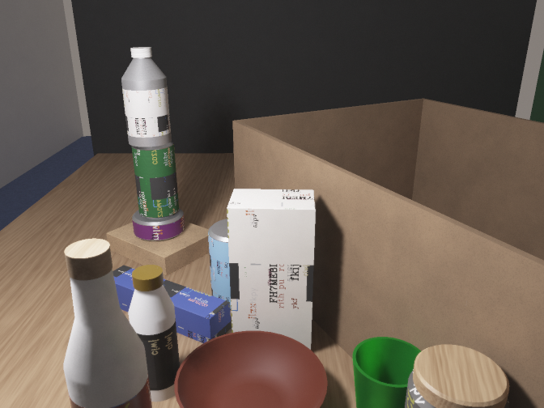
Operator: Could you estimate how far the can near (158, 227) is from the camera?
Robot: 771 mm
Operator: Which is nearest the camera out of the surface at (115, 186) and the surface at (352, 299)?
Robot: The surface at (352, 299)
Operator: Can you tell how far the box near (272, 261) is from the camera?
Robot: 535 mm
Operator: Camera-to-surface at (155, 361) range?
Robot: 488 mm
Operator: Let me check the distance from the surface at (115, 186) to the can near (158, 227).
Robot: 410 mm
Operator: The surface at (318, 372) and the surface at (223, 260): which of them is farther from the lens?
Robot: The surface at (223, 260)
